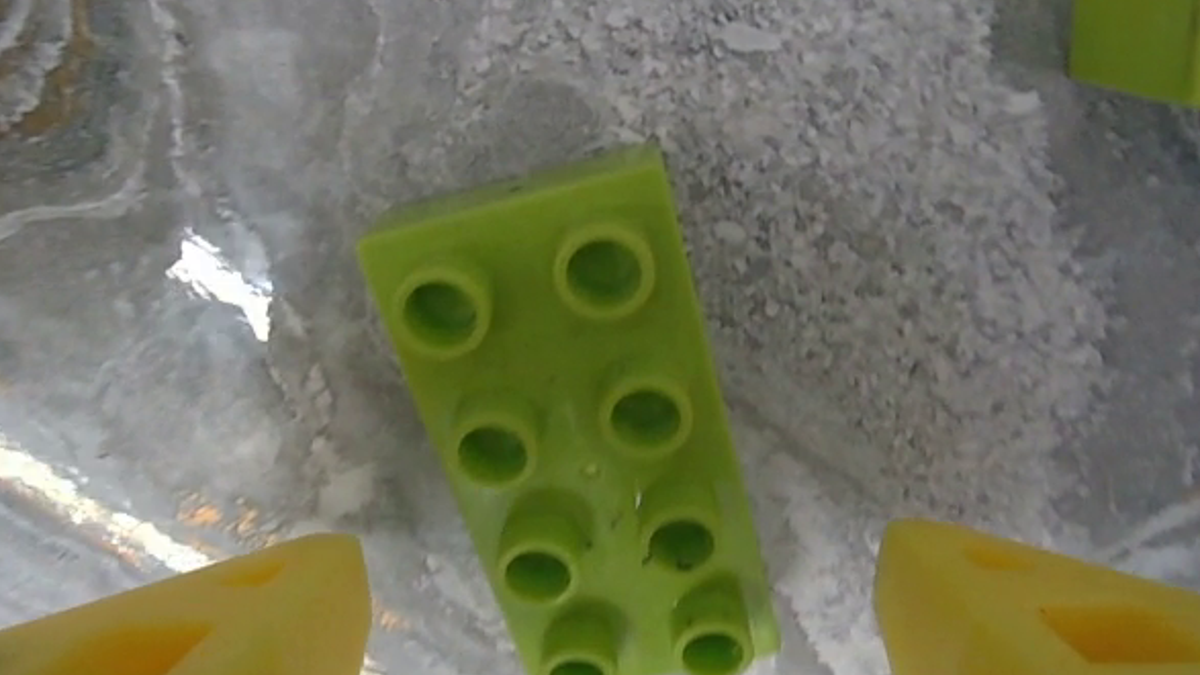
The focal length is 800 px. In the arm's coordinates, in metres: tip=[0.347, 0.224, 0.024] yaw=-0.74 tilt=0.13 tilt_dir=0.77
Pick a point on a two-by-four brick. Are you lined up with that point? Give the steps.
Two-by-four brick: pixel (569, 465)
Going straight down, the gripper lands at: (620, 563)
Error right in the image ≈ -0.006 m
Error up in the image ≈ 0.015 m
Image right, in the arm's axes = (cos(yaw), sin(yaw)) = (cos(-0.74), sin(-0.74)) = (0.738, -0.674)
Image up, in the arm's axes = (-sin(yaw), cos(yaw)) = (0.674, 0.738)
Move = error right × image right + error up × image up = -0.006 × (0.738, -0.674) + 0.015 × (0.674, 0.738) = (0.006, 0.015) m
Target = tip + move = (0.347, 0.224) + (0.006, 0.015) = (0.353, 0.239) m
Length of the move = √(0.006² + 0.015²) = 0.016 m
Lined up (within 0.02 m)? 0.016 < 0.02, so yes
